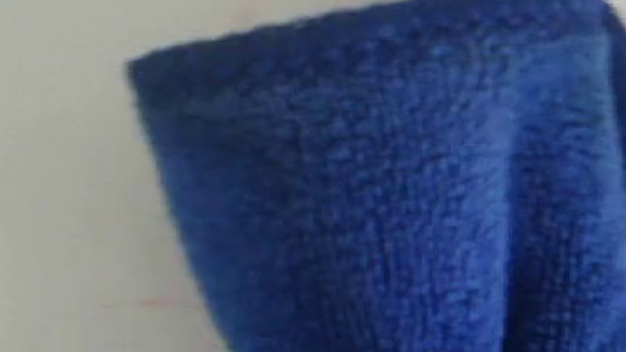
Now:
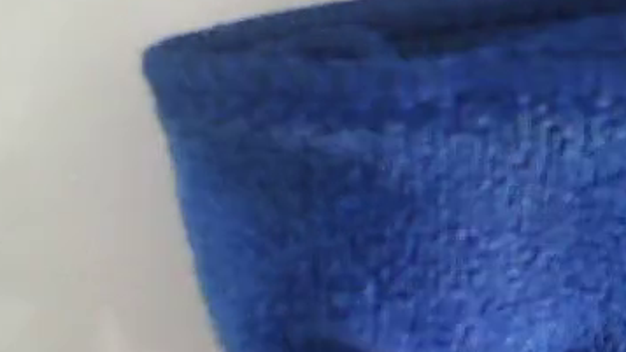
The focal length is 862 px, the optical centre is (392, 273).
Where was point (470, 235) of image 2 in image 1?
moved
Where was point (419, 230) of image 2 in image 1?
moved
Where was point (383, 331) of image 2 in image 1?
moved
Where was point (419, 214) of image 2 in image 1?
moved
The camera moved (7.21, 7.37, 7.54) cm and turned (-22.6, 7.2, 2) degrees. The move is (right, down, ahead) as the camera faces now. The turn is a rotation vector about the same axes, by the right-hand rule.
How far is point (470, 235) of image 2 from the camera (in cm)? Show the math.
Same point in image 1: it moved, so can't triangulate
Depth ~ 10.2 cm
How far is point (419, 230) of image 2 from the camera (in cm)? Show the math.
Same point in image 1: it moved, so can't triangulate
Depth ~ 10.0 cm
